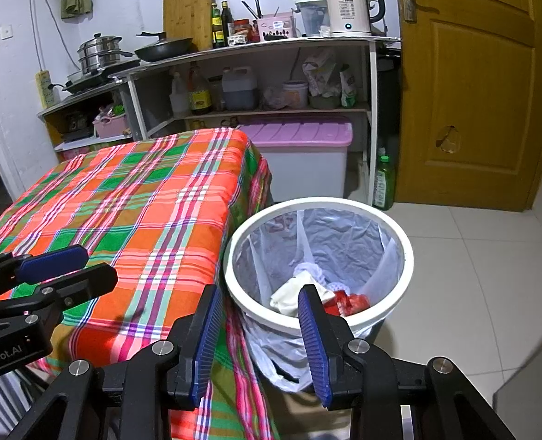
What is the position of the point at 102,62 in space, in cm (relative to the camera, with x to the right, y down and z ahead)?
(-86.5, -83.2, 112.1)

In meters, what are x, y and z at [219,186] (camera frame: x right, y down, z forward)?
(-0.079, -0.051, 0.426)

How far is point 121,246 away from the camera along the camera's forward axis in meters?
0.327

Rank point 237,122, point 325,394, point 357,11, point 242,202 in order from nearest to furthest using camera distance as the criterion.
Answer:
1. point 325,394
2. point 242,202
3. point 357,11
4. point 237,122

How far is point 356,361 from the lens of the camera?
7.4 cm

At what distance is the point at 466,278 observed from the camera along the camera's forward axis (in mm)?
835

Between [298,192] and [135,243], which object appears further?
[298,192]

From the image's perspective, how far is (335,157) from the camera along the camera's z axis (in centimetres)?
109.8

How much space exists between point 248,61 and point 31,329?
147.6 centimetres

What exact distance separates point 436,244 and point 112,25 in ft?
7.004

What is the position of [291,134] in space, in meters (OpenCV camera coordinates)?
(0.088, -0.360, 1.159)

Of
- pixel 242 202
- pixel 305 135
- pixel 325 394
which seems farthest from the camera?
pixel 305 135

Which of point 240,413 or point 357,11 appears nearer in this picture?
point 240,413

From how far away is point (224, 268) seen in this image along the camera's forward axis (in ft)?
1.126

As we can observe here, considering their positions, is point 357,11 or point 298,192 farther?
point 298,192

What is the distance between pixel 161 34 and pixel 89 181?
978 mm

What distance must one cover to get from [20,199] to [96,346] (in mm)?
621

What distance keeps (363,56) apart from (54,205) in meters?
1.342

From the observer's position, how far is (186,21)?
1164 mm

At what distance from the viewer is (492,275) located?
0.816m

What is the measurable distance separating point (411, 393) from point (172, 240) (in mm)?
309

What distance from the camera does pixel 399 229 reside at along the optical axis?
0.364m

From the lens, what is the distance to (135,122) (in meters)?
1.154
